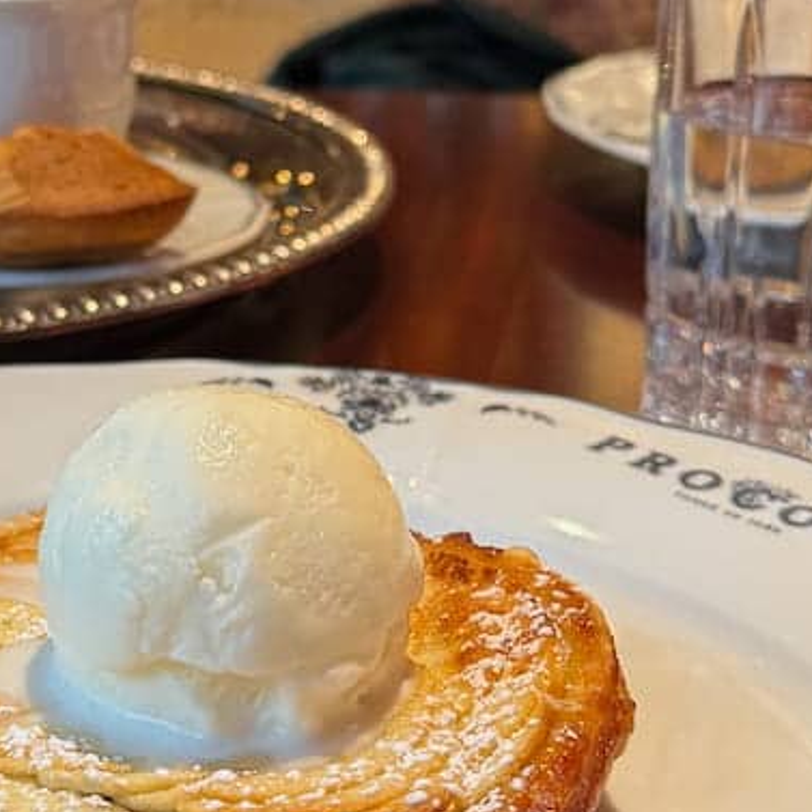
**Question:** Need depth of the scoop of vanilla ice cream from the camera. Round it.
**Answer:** Approx. 0.48 m.

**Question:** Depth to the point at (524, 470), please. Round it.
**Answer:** Approx. 0.57 m.

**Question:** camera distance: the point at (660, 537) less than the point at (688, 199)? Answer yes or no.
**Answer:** Yes.

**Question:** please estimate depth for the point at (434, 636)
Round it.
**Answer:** Approx. 0.49 m.

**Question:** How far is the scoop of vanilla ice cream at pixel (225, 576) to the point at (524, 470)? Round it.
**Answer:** Approx. 0.11 m.

